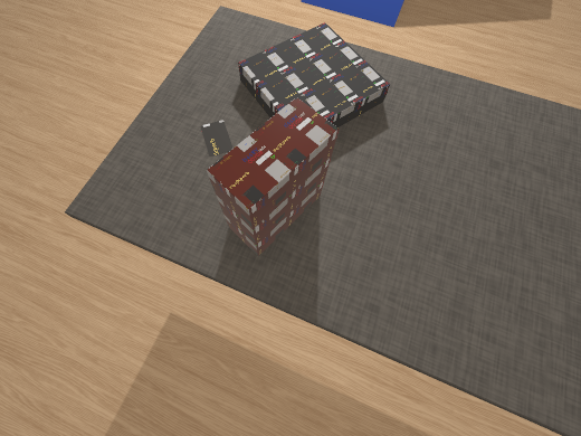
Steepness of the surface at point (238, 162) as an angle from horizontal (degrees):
0 deg
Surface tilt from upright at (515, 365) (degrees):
90 deg
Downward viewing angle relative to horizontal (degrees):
69 deg
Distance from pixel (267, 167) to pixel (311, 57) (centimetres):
43.3cm
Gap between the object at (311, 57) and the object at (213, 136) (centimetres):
9.3cm
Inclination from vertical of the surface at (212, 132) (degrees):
90 deg
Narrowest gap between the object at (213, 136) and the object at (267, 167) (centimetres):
12.7cm
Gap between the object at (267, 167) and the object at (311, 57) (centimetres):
5.2cm
